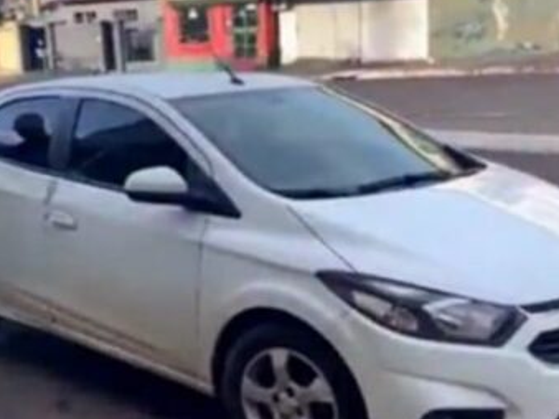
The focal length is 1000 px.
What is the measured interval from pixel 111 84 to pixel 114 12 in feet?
135

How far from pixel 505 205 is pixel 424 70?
28.7 meters

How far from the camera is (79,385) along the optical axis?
17.0ft

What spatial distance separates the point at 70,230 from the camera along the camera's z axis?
15.8 ft

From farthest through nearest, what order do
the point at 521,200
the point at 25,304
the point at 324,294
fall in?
1. the point at 25,304
2. the point at 521,200
3. the point at 324,294

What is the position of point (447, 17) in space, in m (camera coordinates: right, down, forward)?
(5.61, -6.44, 34.21)

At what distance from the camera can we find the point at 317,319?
3.71 m

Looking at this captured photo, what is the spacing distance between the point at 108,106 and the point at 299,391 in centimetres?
182

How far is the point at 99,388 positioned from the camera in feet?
16.8

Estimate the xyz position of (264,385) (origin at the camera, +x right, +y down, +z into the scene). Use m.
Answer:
(-0.06, 0.70, 4.00)

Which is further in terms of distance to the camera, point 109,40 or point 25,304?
point 109,40

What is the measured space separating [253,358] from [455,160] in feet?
5.19

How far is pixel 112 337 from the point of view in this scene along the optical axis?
185 inches

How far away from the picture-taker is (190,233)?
13.8 feet

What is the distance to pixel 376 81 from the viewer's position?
3031cm

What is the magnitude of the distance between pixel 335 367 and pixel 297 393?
9.3 inches

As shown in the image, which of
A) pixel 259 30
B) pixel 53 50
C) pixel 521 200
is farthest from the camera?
pixel 53 50

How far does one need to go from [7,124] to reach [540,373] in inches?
130

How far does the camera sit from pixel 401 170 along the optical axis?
456 cm

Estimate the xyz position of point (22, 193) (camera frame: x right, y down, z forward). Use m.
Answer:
(-1.34, -0.08, 5.16)

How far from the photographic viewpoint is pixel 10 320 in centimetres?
552

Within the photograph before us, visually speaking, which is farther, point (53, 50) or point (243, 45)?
point (53, 50)
